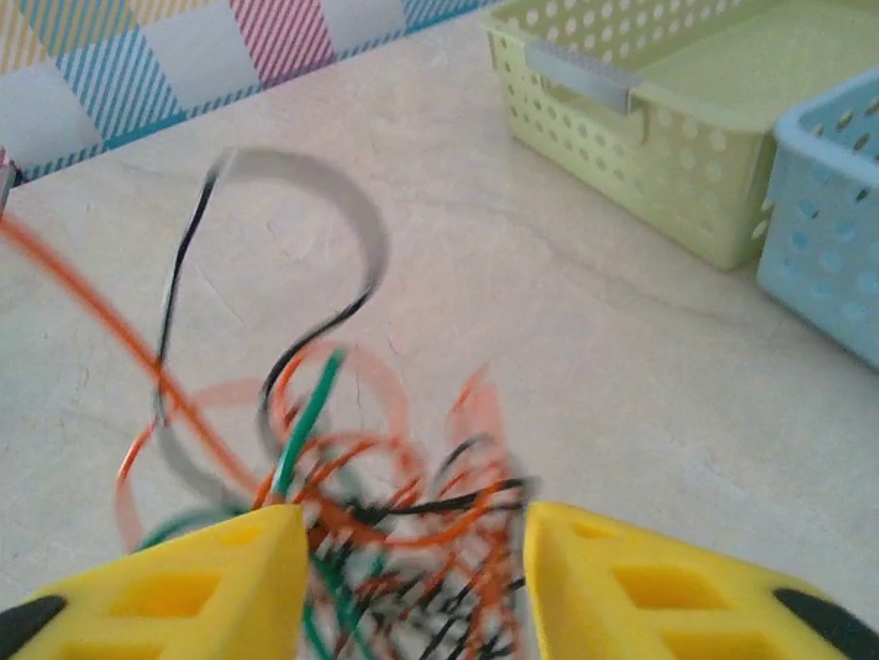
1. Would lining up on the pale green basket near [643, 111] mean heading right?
yes
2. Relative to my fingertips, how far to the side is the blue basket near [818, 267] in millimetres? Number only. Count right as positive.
158
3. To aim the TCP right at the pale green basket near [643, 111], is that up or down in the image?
up
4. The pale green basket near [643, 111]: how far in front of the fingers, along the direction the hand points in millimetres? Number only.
205
